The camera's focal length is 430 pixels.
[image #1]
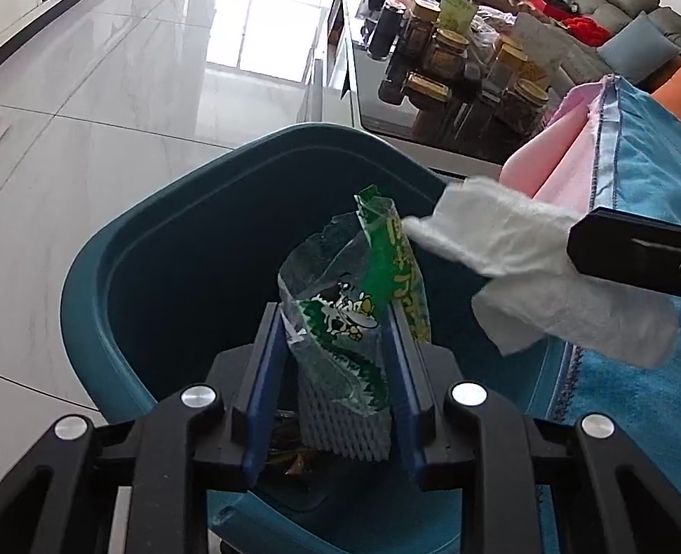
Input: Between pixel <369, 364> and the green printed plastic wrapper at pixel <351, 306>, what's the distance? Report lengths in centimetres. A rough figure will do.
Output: 2
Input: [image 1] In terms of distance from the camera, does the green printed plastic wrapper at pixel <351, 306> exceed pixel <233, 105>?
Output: Nope.
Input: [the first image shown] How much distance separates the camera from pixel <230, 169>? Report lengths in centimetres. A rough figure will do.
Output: 19
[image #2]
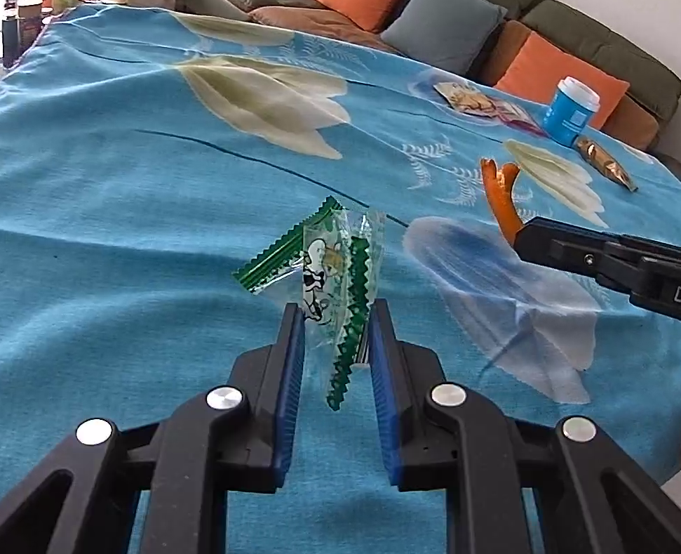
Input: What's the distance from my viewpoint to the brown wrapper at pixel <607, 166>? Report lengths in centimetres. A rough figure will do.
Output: 41
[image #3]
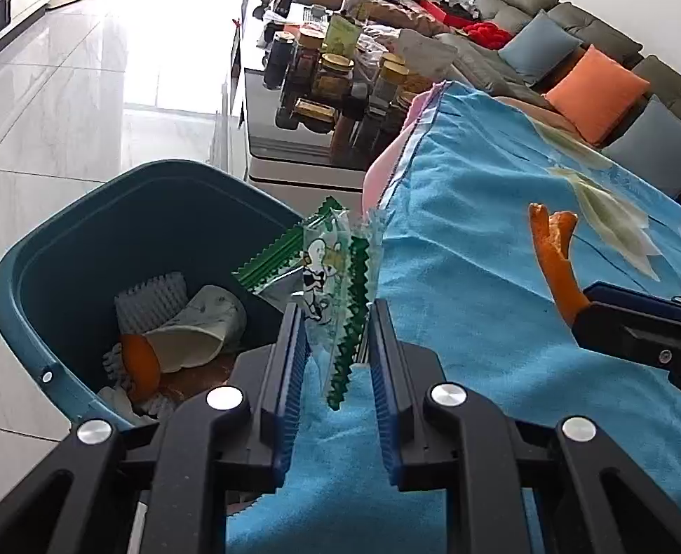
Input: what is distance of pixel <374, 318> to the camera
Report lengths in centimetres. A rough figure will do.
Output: 11
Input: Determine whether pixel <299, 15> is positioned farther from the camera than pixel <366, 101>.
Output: Yep.
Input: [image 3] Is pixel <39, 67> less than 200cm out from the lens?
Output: Yep.
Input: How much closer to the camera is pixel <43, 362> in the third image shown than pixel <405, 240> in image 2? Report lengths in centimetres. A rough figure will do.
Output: 8
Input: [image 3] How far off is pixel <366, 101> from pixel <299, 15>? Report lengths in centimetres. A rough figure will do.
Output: 66
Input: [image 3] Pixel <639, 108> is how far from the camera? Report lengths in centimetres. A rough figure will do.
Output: 133
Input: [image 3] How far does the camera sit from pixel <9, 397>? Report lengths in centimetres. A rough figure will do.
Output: 60
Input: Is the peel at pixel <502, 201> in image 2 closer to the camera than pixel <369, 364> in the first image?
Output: Nope.
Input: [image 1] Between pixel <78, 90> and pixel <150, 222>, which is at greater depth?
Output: pixel <78, 90>
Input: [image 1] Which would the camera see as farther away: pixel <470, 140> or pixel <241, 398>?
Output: pixel <470, 140>
